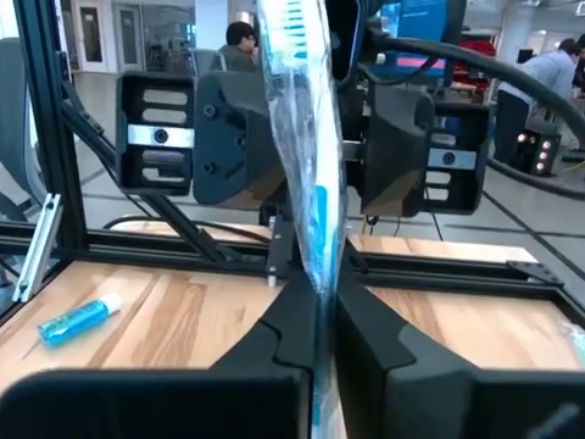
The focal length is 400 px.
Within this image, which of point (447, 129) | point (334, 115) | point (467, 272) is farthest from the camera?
point (467, 272)

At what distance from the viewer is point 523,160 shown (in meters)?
4.485

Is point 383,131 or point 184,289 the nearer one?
point 383,131

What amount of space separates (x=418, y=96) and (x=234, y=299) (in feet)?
1.355

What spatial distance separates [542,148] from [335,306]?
16.641 feet

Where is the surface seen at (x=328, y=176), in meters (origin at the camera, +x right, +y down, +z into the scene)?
(0.009, -0.011, 0.104)

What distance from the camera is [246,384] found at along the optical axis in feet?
0.114

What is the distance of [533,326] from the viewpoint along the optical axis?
0.532 m

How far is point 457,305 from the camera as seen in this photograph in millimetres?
564

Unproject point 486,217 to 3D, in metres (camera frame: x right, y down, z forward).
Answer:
(1.579, -0.015, 3.230)

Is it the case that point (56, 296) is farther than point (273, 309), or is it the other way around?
point (56, 296)

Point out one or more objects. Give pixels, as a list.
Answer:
- clear wrapper (302,159)

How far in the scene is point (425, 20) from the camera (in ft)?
2.676

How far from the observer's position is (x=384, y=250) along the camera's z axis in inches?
27.19

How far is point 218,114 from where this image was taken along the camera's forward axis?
0.172 metres

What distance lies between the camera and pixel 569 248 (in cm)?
279.4

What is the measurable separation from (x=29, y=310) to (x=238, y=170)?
0.451 meters

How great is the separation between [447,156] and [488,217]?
3.379 metres
